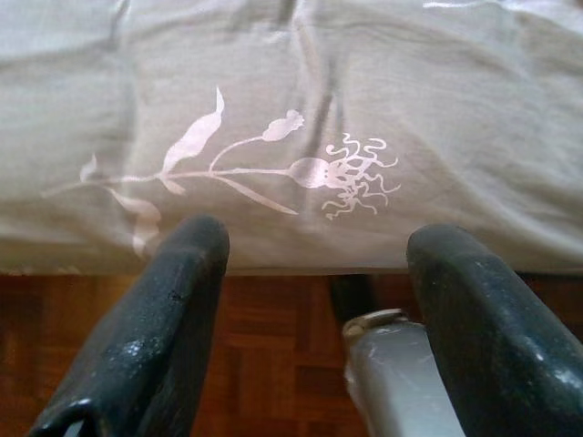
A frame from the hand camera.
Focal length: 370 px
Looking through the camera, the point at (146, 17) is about 24.4 cm away.
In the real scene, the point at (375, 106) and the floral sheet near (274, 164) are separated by 7.5 cm, point to point.
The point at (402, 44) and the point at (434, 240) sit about 18.2 cm from each other.
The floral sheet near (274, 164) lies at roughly 23.5 cm from the camera.
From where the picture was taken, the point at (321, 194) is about 24.4 cm away.
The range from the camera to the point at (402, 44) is 22.8 cm.
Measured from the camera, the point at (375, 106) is 23.3 cm away.
